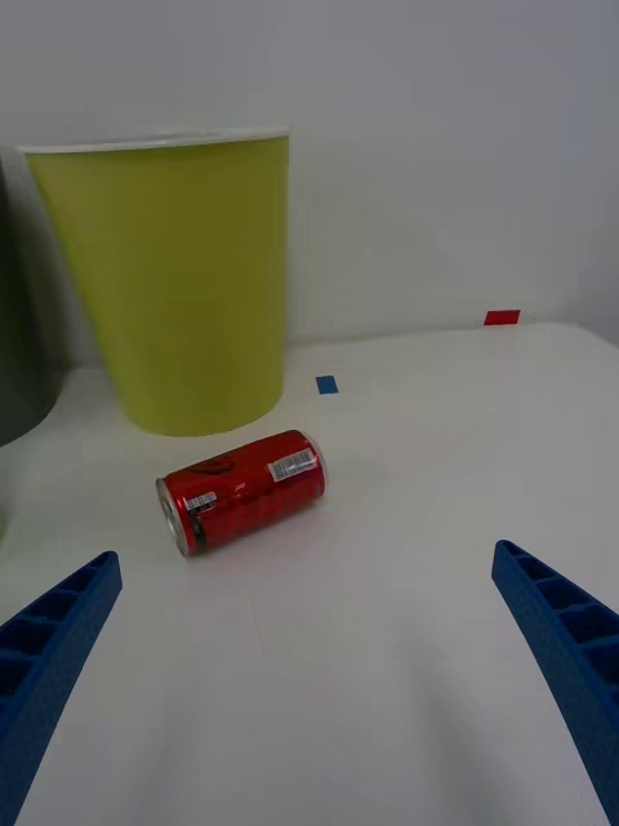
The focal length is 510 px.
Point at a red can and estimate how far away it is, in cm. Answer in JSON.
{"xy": [244, 491], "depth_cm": 31.5}
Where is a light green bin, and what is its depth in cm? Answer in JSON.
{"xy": [181, 278], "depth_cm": 36.5}
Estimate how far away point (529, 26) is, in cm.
46.2
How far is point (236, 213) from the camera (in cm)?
35.9
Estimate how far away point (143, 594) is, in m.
0.304
